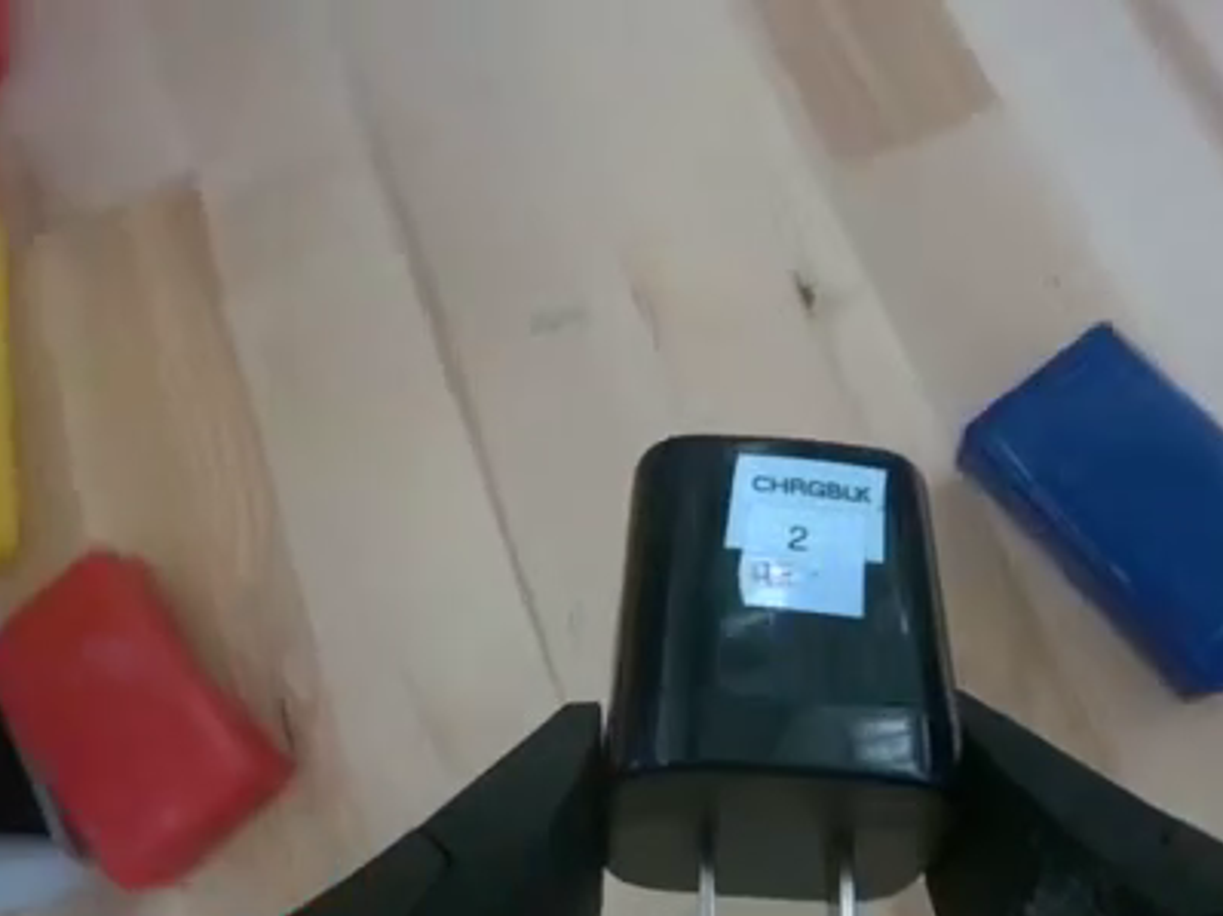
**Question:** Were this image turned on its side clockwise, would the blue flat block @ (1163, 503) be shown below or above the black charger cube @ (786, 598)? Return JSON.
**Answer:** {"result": "below"}

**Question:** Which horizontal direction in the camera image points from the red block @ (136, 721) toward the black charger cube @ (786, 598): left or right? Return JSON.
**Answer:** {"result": "right"}

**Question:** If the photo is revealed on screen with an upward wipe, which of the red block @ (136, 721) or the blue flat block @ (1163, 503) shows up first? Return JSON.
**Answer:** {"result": "the red block"}

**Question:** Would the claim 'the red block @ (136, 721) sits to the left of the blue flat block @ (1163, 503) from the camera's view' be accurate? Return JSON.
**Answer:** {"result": "yes"}

